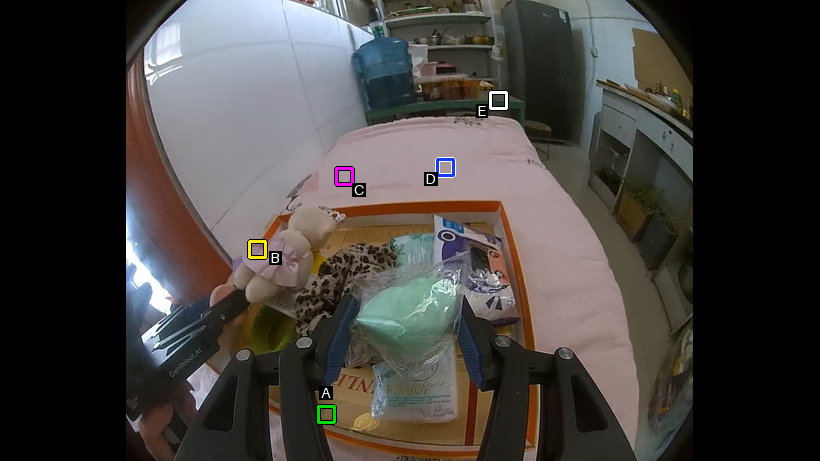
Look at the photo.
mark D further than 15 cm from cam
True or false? true
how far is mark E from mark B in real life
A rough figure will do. 115 cm
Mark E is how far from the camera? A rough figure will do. 84 cm
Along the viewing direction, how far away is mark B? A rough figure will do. 15 cm
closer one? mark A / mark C mark A
